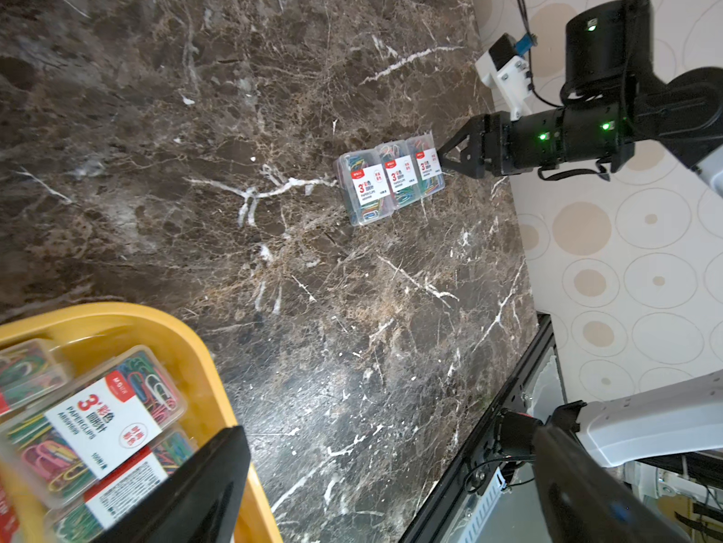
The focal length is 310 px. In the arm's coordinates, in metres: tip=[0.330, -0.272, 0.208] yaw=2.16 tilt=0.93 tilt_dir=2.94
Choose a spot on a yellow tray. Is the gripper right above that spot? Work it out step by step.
Yellow tray: pixel (102, 338)
Going straight down, the gripper lands at: (213, 365)
Offset right in the image ≈ -0.065 m
Offset up in the image ≈ 0.023 m
Image right, in the arm's axes = (cos(yaw), sin(yaw)) = (cos(2.16), sin(2.16)) = (-0.556, 0.831)
Image up, in the arm's axes = (-sin(yaw), cos(yaw)) = (-0.831, -0.556)
Move = offset right * image right + offset up * image up = -0.065 * (-0.556, 0.831) + 0.023 * (-0.831, -0.556) = (0.017, -0.067) m
Goal = tip + move = (0.330, -0.272) + (0.017, -0.067) = (0.347, -0.339) m
Length of the move = sqrt(0.017^2 + (-0.067)^2) = 0.069 m
Lined up (within 0.02 m)? 0.069 >= 0.02, so no
